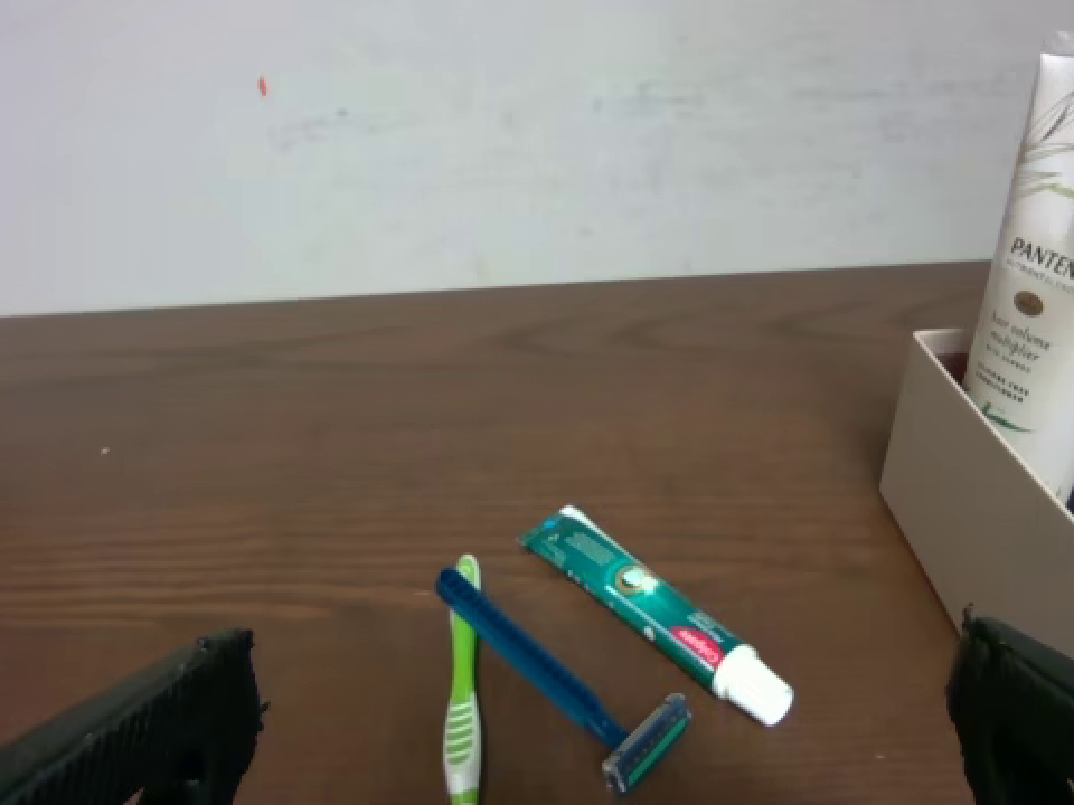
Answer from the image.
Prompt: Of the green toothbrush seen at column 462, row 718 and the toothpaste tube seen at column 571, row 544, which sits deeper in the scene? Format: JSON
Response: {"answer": "toothpaste tube"}

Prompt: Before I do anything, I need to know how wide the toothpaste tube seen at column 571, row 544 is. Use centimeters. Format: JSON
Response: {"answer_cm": 2.2}

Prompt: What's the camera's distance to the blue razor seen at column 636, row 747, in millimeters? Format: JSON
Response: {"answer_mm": 247}

